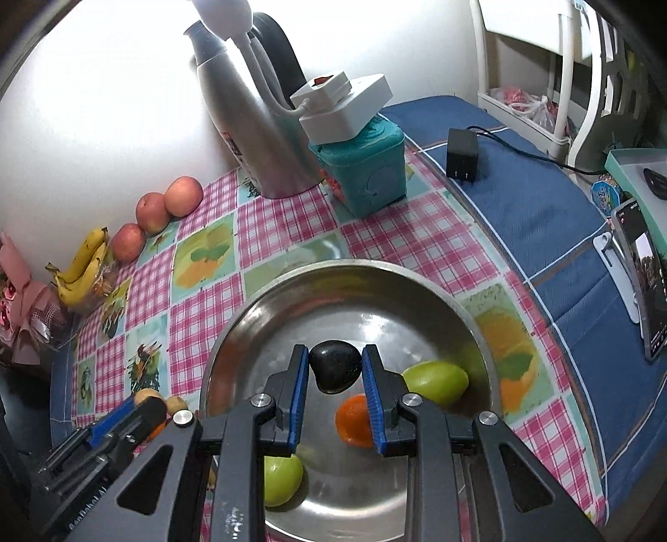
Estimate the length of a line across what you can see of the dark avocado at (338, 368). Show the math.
Actual size ≈ 2.6 cm
Opposite edges: (328, 340), (346, 390)
Size in the image = √((346 - 328)² + (390 - 340)²) = 53 px
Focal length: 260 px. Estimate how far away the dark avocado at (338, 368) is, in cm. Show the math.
Distance = focal length × actual size / size in the image = 260 × 2.6 / 53 = 12.8 cm
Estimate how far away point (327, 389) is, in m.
0.120
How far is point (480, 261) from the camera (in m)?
0.210
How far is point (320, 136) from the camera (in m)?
0.198
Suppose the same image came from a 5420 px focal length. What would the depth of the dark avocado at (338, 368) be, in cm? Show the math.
Distance = focal length × actual size / size in the image = 5420 × 2.6 / 53 = 265.9 cm
